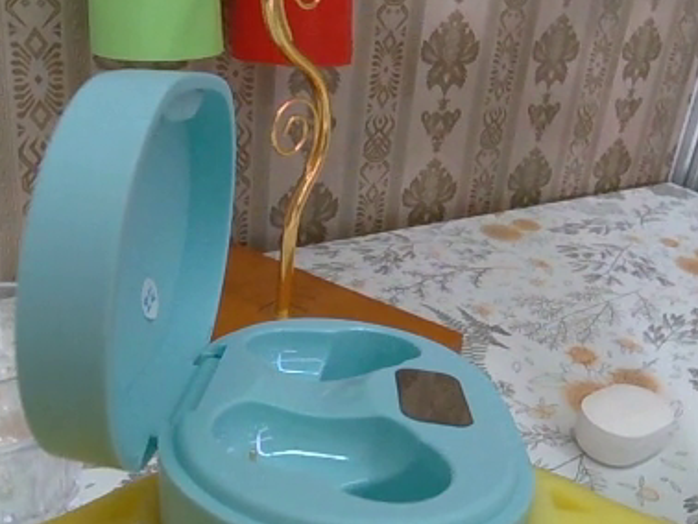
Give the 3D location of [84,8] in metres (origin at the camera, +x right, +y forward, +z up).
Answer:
(-0.172, 0.459, 0.165)

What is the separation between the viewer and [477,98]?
0.687 m

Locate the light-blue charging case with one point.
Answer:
(348, 497)

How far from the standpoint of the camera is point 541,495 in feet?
0.255

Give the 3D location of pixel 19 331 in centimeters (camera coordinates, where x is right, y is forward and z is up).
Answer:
(-2.7, 5.7, -0.6)

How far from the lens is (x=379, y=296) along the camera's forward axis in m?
0.549

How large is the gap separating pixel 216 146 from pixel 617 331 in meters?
0.499

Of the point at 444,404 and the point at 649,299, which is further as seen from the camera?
the point at 649,299

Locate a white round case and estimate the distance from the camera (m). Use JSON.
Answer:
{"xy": [625, 423], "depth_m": 0.396}

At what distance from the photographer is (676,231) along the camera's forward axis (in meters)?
0.745

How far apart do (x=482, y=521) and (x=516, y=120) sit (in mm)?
703

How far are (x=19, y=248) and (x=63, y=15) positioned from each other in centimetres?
16.3

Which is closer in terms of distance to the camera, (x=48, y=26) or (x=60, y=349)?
(x=60, y=349)

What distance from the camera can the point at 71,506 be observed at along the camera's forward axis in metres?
0.333

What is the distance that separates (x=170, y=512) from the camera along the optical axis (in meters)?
0.066

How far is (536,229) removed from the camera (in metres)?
0.709

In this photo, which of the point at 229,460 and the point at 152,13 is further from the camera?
the point at 152,13

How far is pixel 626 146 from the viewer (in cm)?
85.2

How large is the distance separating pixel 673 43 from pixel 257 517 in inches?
35.23
